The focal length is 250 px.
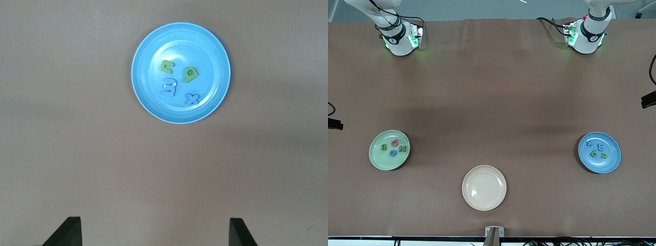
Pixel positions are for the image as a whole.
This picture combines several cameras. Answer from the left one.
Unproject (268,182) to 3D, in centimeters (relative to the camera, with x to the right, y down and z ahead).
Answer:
(24.4, 13.9, 56.7)

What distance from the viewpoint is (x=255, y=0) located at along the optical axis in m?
0.482

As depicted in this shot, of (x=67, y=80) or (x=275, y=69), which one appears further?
(x=67, y=80)

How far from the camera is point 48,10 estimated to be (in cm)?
53.4

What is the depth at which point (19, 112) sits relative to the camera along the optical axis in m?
0.600

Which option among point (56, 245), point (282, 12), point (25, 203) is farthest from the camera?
point (25, 203)

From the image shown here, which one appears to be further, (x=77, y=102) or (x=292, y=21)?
(x=77, y=102)

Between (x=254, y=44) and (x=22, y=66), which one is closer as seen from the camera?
(x=254, y=44)

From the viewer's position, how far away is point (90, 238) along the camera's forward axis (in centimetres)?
66.9

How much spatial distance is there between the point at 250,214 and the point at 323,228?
0.583 feet

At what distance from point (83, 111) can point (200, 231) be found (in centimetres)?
41.5

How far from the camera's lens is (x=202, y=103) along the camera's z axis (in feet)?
1.747

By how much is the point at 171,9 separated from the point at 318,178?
1.600 ft

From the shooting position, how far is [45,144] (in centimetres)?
61.3

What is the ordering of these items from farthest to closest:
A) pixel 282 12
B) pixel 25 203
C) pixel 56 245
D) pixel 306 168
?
pixel 25 203 → pixel 306 168 → pixel 282 12 → pixel 56 245

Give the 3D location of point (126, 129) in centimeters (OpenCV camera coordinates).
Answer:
(-8.4, 1.5, 57.7)

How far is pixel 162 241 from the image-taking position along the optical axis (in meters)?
0.644

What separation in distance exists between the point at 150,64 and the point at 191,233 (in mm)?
429

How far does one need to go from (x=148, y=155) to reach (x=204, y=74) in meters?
0.221

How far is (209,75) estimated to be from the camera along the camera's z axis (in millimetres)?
521

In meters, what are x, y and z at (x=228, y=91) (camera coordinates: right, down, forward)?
(0.136, -0.066, 0.528)

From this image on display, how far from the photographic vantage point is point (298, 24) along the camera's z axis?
481 millimetres

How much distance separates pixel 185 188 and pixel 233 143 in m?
0.158
